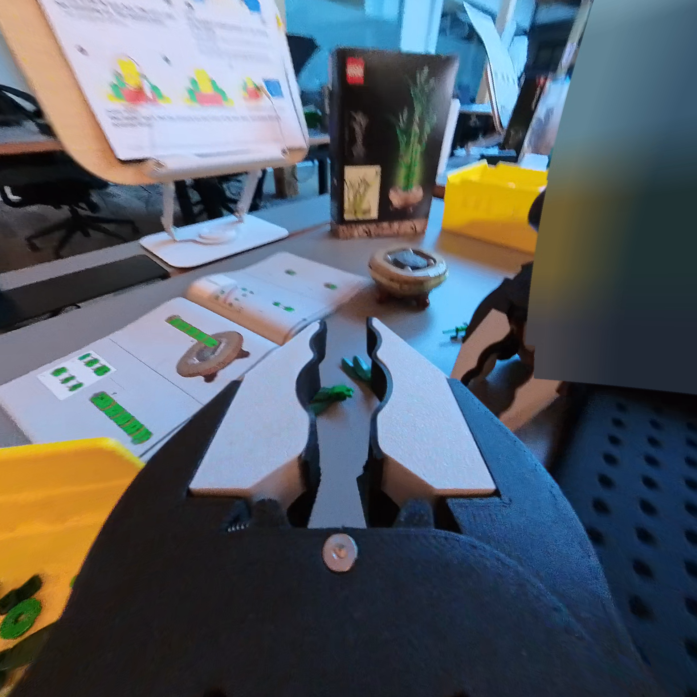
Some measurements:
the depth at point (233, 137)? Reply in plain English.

Measured from the camera, point (233, 137) is 16.5 inches away.

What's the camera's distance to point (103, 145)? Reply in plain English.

The distance from the camera to point (103, 145) is 13.1 inches.

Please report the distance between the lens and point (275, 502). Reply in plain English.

The depth of point (275, 502) is 2.4 inches.

